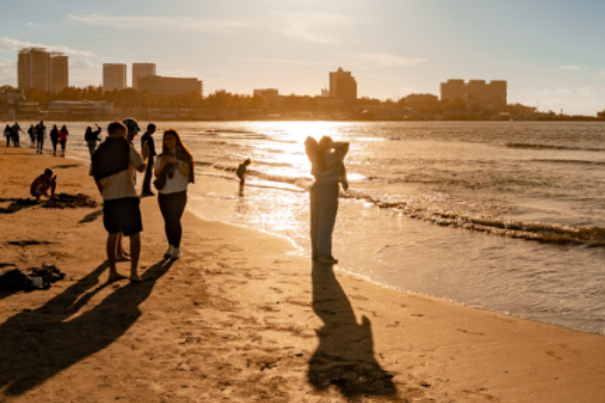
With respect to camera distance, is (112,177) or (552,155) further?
(552,155)

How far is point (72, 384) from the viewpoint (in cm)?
539

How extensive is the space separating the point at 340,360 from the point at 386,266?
4662mm

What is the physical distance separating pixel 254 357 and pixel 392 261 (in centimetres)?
519

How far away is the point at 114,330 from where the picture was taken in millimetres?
6742

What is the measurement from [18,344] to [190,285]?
2631 millimetres

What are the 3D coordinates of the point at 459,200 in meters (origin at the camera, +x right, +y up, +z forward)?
(5.19, 0.05, 19.05)

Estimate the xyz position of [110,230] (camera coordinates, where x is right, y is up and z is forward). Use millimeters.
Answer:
(-2480, -353, 8652)

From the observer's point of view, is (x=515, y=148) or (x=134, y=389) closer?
(x=134, y=389)

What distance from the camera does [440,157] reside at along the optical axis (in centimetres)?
4149

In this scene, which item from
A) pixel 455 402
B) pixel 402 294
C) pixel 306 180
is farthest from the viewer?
pixel 306 180

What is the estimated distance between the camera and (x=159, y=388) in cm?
529

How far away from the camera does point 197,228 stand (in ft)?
44.6

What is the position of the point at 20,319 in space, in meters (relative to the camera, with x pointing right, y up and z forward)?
(-2.89, -1.20, 7.08)

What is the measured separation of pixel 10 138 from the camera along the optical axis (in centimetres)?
5118

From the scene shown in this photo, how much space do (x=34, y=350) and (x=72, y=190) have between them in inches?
562

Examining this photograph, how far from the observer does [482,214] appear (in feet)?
52.1

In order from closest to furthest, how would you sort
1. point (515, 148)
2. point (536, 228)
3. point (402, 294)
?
1. point (402, 294)
2. point (536, 228)
3. point (515, 148)

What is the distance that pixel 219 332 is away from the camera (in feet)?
22.0

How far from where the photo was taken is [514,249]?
11642 mm

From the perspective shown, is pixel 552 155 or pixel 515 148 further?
pixel 515 148

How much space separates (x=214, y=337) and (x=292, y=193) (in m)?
15.0

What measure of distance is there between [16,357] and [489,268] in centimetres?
701
